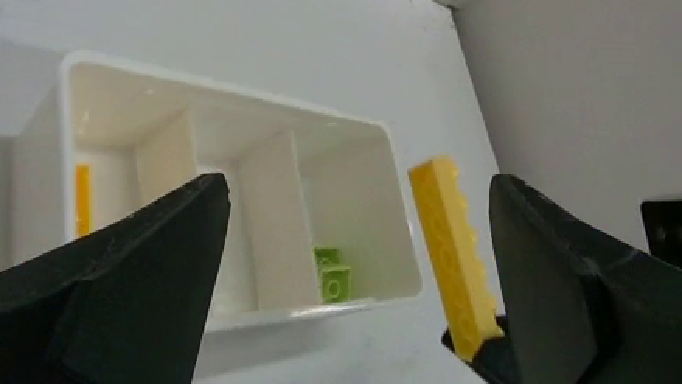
If this scene were split into depth-ordered layers for compositing, would the layer for the yellow lego at (460, 275) sit below the layer for the square green brick at (336, 275)? No.
If they were matching objects, which would take up fewer pixels in this wrist-camera shot, the square green brick at (336, 275) or the yellow lego at (460, 275)? The square green brick.
Shifting the square green brick at (336, 275) which way, right or left in the camera view, would widen the horizontal gap between it and the yellow lego at (460, 275)? Left.
If tape were laid horizontally from the left edge of the picture, which would it reach using less tape, the square green brick at (336, 275) or the yellow lego at (460, 275)? The square green brick.
